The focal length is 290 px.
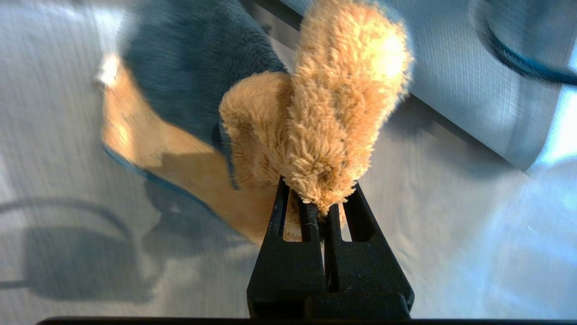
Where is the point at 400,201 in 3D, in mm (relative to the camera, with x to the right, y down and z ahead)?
(153, 49, 406)

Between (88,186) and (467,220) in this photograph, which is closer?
(88,186)

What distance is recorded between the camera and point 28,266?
228mm

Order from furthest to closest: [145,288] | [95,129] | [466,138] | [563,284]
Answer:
[563,284] > [466,138] > [145,288] > [95,129]

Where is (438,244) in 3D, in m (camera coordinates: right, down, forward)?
(0.235, 0.124, 0.461)

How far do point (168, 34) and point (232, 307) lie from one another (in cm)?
28.1

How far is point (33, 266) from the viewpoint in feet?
0.753

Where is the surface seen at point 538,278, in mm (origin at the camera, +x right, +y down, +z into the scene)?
(508, 228, 597)

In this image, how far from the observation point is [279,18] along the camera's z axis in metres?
0.249

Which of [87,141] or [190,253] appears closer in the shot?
[87,141]

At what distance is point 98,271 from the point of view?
25.3 cm

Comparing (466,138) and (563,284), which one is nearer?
(466,138)

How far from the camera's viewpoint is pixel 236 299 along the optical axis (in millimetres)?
330

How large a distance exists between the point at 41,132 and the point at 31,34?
0.206ft

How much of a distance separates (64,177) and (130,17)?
5.00 inches

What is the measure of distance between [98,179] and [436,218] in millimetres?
430

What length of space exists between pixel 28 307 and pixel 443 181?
1.549 feet

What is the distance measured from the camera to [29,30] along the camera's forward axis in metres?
0.187

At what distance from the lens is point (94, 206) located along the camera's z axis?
237mm

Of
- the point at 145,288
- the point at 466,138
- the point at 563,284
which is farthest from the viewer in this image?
the point at 563,284

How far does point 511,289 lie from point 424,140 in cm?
42.4

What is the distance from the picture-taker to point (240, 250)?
1.033 feet

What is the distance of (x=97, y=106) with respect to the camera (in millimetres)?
216
